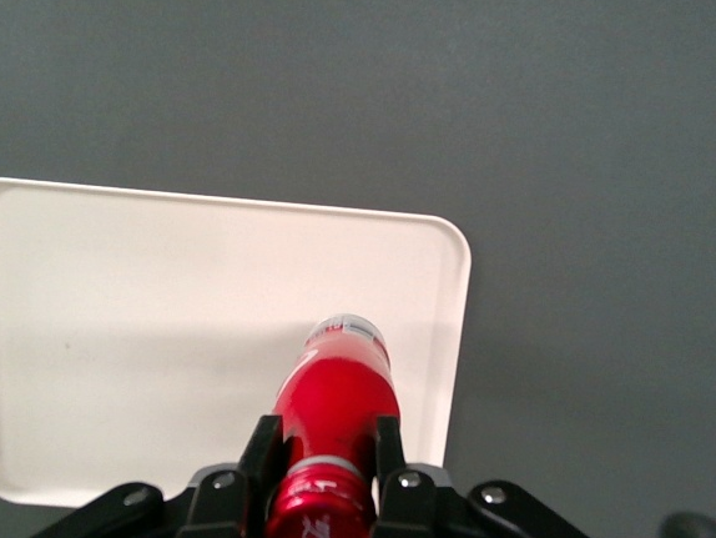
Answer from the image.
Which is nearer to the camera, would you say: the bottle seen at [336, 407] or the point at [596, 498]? The bottle seen at [336, 407].
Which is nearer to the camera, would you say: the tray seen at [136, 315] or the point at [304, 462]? The point at [304, 462].
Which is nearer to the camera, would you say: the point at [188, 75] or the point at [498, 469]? The point at [188, 75].
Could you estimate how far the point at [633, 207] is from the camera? 36 centimeters.
